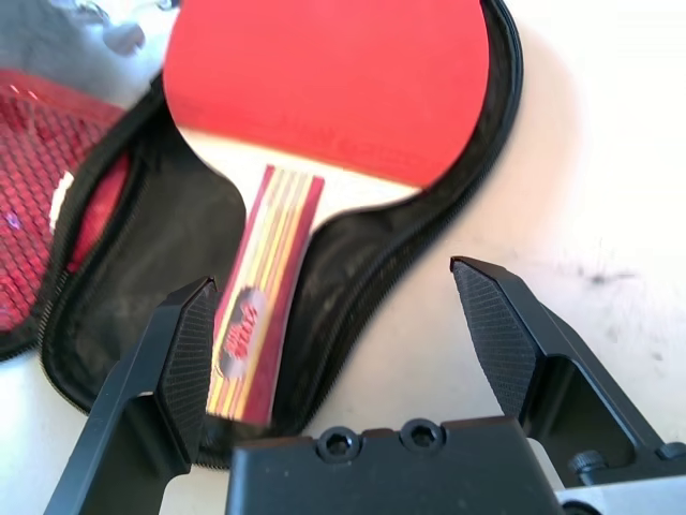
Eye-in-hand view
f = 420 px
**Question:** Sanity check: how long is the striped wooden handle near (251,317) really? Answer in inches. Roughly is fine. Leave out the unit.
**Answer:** 4

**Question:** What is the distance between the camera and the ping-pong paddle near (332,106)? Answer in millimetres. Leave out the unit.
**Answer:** 187

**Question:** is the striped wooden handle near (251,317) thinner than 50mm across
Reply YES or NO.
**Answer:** YES.

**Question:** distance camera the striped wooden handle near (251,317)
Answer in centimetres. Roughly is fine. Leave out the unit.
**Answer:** 16

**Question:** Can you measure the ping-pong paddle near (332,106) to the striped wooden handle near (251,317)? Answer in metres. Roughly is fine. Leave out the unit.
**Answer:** 0.10

